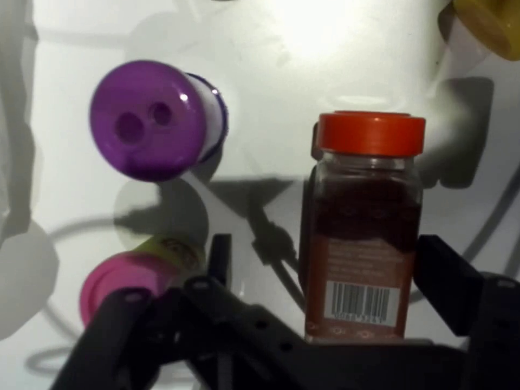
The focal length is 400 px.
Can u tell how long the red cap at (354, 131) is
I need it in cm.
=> 3.9cm
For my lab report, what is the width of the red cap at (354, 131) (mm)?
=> 16mm
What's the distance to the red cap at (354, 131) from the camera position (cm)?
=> 14.5cm
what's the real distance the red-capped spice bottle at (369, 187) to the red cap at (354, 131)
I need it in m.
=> 0.021m
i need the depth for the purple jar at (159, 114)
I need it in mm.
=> 145mm
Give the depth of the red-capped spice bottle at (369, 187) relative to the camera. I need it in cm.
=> 14.7cm
